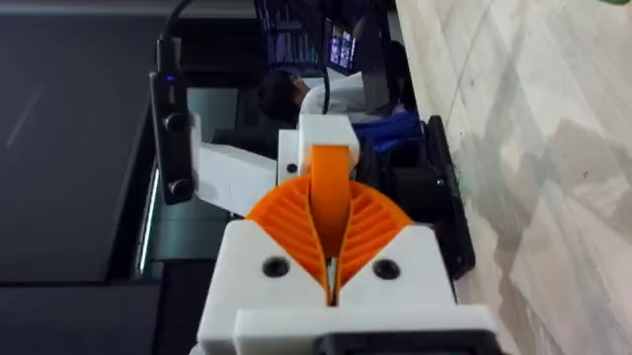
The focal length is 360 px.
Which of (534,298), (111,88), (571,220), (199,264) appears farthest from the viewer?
(111,88)

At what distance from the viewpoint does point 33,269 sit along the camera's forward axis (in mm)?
1989

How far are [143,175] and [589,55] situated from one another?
8.318 feet

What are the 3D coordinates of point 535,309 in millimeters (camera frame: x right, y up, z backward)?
(170, -108, -284)

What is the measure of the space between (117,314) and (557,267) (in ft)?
7.175

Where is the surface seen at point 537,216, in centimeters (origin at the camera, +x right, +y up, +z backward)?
(16.8, -3.4, -27.9)

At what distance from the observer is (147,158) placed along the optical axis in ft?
7.972

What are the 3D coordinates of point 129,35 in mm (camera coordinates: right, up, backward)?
(-1361, 978, -2578)

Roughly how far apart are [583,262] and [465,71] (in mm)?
243

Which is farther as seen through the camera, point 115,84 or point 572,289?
point 115,84

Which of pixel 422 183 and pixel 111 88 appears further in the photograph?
pixel 111 88

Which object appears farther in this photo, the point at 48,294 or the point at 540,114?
the point at 48,294

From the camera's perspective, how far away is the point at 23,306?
190.8cm

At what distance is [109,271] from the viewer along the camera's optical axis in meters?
2.026

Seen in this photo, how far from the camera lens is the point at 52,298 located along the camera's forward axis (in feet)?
6.337

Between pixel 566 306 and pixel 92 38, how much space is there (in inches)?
121.99

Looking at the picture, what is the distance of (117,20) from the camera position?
2.622 m

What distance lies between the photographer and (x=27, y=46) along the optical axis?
250.9cm

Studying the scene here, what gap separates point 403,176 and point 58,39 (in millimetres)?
3015

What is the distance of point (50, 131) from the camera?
7.513 feet

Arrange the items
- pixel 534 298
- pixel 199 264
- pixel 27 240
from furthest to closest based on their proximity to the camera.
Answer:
pixel 27 240 → pixel 199 264 → pixel 534 298

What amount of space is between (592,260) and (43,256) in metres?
2.515

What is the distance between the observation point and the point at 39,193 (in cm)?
214.4
